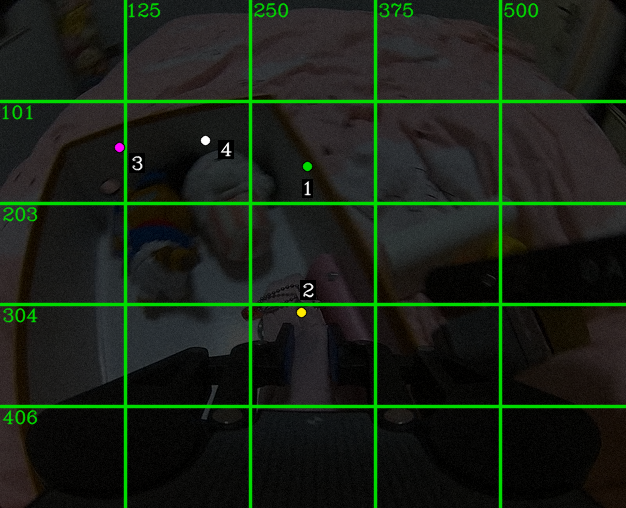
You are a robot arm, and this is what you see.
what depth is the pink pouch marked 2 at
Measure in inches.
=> About 6.0 inches.
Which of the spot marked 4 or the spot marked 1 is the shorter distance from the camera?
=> The spot marked 1.
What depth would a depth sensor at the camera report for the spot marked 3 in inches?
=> About 8.5 inches.
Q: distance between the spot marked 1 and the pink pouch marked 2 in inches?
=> About 4.2 inches.
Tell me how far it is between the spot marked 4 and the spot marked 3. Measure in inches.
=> About 3.4 inches.
